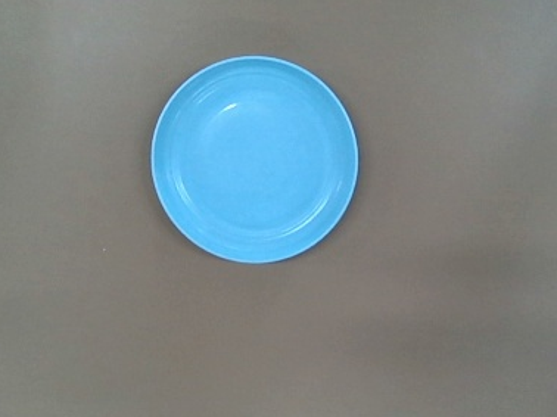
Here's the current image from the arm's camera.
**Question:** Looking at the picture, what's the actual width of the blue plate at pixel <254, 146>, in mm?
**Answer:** around 199 millimeters

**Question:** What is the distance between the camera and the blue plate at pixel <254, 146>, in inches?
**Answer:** around 22 inches

